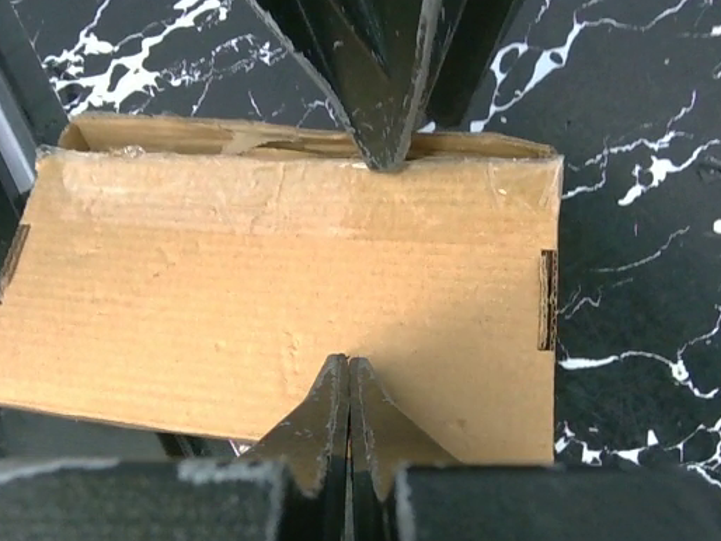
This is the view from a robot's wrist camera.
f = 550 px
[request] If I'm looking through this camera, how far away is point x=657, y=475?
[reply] 33 millimeters
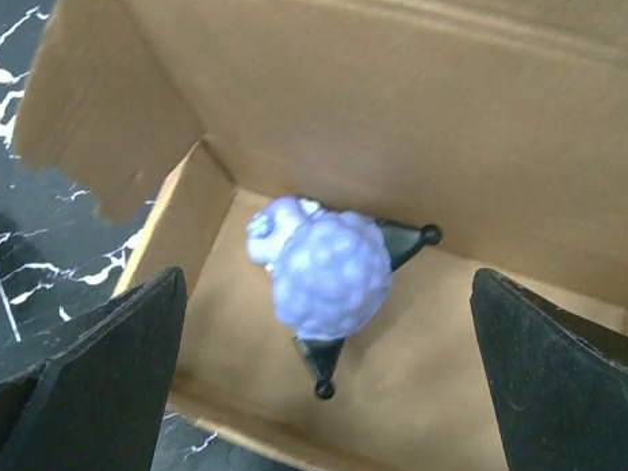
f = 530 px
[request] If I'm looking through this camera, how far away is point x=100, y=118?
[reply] 146 millimeters
